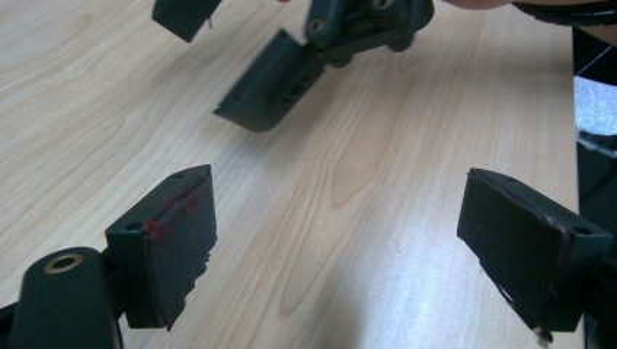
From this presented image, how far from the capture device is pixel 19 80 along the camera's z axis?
190 millimetres

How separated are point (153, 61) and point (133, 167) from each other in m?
0.087

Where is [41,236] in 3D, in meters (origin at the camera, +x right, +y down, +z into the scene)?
(-0.120, 0.028, 0.141)

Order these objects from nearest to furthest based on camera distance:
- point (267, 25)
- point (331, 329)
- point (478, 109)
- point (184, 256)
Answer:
point (184, 256) < point (331, 329) < point (478, 109) < point (267, 25)

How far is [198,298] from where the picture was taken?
0.134 metres

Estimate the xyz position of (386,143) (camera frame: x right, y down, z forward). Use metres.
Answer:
(0.048, -0.020, 0.195)

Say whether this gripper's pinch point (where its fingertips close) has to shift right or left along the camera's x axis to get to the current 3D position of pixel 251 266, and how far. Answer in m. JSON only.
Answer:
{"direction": "left", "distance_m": 0.036}

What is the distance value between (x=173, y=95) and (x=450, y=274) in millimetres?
187

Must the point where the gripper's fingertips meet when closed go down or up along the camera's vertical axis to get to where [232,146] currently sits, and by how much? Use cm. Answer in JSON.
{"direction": "up", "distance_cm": 2.4}

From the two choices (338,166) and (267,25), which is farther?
(267,25)

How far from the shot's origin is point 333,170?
179mm

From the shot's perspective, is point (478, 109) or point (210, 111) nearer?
point (210, 111)

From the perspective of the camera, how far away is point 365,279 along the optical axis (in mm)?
146

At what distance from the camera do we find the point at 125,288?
0.065 metres

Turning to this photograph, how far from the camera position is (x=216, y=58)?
22.1cm

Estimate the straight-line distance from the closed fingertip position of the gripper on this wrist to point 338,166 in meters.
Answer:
0.069

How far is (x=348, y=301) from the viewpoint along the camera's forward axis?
140mm

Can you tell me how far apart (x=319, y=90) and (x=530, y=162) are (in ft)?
0.469

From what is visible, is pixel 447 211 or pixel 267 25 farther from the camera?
pixel 267 25

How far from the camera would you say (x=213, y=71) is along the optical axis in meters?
0.213

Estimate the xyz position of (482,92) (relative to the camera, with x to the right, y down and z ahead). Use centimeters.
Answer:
(12.9, -6.1, 23.3)

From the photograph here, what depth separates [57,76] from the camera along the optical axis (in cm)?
19.5

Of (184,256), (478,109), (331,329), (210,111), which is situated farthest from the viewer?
(478,109)

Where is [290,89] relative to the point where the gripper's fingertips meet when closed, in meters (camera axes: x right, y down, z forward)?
(-0.016, -0.040, 0.006)

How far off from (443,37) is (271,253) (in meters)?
0.237

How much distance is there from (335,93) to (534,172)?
0.443 ft

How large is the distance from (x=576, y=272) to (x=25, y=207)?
0.675ft
